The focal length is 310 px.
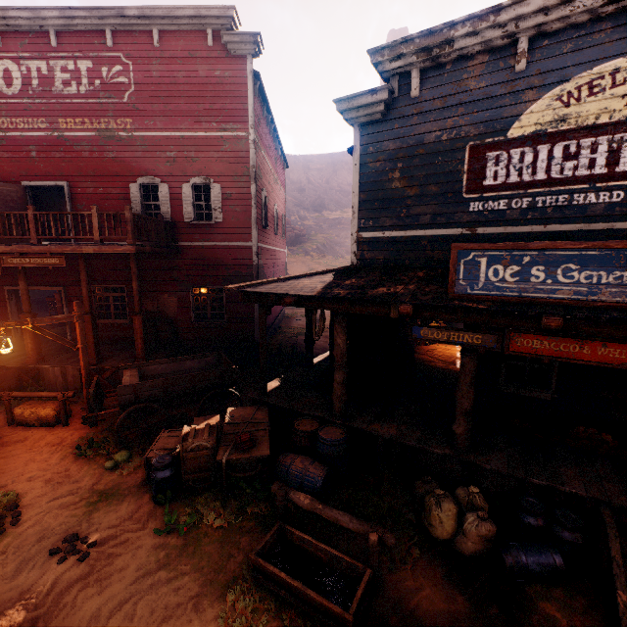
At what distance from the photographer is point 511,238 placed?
248 inches

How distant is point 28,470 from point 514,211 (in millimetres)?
11424

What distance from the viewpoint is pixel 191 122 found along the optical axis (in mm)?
11641

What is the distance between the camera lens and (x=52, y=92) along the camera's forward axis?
1152 cm

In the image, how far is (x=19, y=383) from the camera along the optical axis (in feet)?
33.9

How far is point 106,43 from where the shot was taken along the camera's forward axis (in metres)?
11.2

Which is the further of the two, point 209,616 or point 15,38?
point 15,38

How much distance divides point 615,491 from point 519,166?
18.8ft

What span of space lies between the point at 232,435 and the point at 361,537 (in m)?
3.05

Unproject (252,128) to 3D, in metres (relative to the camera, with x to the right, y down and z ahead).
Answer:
(-2.27, -6.84, 11.62)

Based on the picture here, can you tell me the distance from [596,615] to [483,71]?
888cm

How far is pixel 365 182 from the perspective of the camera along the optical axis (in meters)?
7.67

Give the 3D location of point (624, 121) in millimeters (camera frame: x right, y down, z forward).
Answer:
(5224, -3217, 5266)

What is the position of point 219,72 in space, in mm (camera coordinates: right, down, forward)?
(-3383, -8697, 11336)

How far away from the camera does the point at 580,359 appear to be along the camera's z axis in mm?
4477

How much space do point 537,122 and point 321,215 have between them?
5287 centimetres

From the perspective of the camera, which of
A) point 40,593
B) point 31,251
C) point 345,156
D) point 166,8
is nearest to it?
point 40,593

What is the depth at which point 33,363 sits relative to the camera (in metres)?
10.4

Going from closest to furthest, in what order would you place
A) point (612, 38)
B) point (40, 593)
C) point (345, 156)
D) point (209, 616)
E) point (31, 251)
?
point (209, 616) → point (40, 593) → point (612, 38) → point (31, 251) → point (345, 156)

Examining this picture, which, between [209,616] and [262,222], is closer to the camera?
[209,616]

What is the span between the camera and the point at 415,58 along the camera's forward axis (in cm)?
653

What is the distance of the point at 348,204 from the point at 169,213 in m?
54.2

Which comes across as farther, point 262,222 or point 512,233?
point 262,222
